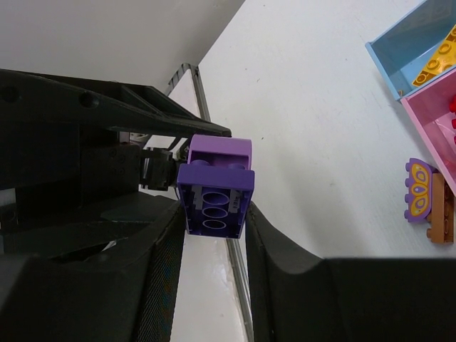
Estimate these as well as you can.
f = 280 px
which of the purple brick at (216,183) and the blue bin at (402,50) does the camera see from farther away The blue bin, I'd say.
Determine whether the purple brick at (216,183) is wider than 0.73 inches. yes
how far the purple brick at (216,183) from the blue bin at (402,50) Around 296 millimetres.
